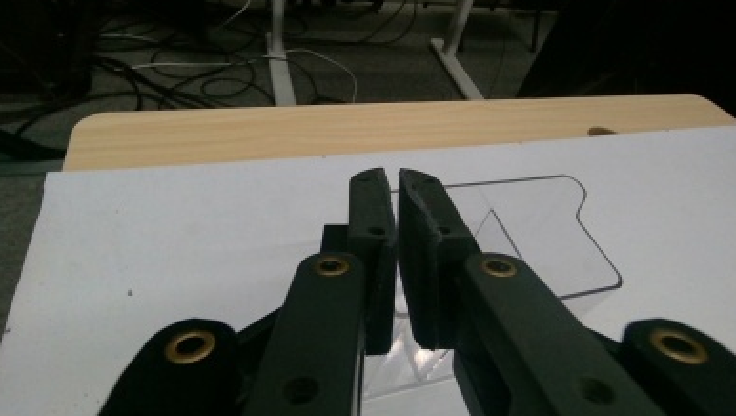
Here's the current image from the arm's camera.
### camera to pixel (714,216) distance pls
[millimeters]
386 mm

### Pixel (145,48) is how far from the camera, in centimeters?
148.9 cm

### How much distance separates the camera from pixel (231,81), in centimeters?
145.1 cm

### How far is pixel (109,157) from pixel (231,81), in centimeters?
121.6 cm

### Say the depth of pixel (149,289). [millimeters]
249 mm

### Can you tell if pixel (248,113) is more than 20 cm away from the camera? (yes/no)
Yes

